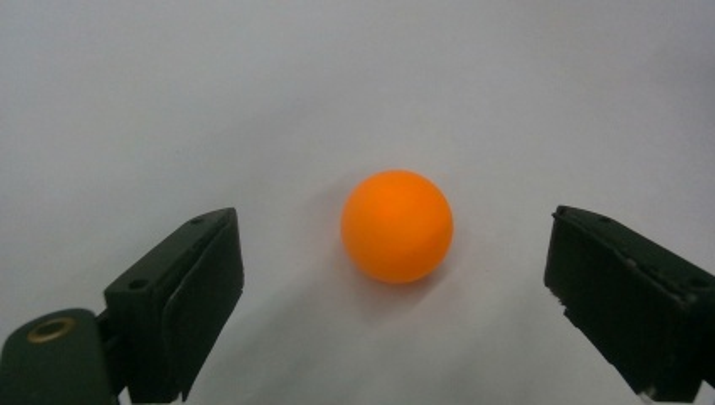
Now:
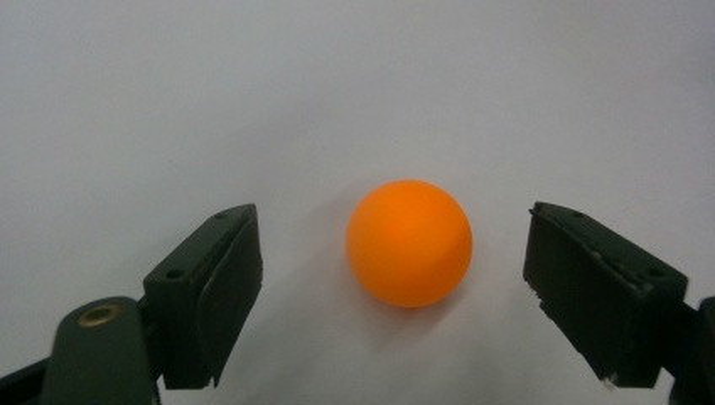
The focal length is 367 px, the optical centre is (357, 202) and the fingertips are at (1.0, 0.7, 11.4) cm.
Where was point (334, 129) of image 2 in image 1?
[328, 123]
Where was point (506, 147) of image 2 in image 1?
[494, 143]
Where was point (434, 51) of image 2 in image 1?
[424, 50]
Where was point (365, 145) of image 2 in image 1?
[357, 139]
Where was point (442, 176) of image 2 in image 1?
[431, 169]
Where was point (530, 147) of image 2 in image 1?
[517, 143]
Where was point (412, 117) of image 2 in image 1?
[402, 113]
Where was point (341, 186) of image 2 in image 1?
[335, 177]
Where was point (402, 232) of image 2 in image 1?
[392, 217]
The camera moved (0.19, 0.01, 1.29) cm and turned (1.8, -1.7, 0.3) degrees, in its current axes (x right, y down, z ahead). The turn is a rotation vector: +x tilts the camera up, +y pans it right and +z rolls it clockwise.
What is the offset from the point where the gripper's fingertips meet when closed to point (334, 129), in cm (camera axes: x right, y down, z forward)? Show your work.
Same point in image 1: (328, 123)
Lens distortion: small
Corrected for the turn = (328, 123) rotated by (-1.8, 1.7, -0.3) degrees = (339, 135)
Shift in y = 135 - 129 = 6 px, too small to triangulate
Depth by eye: about 16.4 cm
Right of the camera = (x - centre x) * depth / focal length = (334 - 357) * 16.4 / 367 = -1.0 cm
Down from the camera = (y - centre y) * depth / focal length = (129 - 202) * 16.4 / 367 = -3.3 cm
Offset = (right, down, depth) - fingertips = (-1.0, -3.3, 16.4) - (1.0, 0.7, 11.4) = (-2.0, -4.0, 5.0) cm
Between the fingers? no
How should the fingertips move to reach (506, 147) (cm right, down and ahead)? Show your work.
Same point in image 1: (494, 143)
Lens distortion: small
Corrected for the turn = (494, 143) rotated by (-1.8, 1.7, -0.3) degrees = (506, 153)
Shift in y = 153 - 147 = 6 px, too small to triangulate
Depth by eye: about 17.0 cm
Right of the camera = (x - centre x) * depth / focal length = (506 - 357) * 17.0 / 367 = 6.9 cm
Down from the camera = (y - centre y) * depth / focal length = (147 - 202) * 17.0 / 367 = -2.5 cm
Offset = (right, down, depth) - fingertips = (6.9, -2.5, 17.0) - (1.0, 0.7, 11.4) = (5.9, -3.2, 5.6) cm
Between the fingers? no
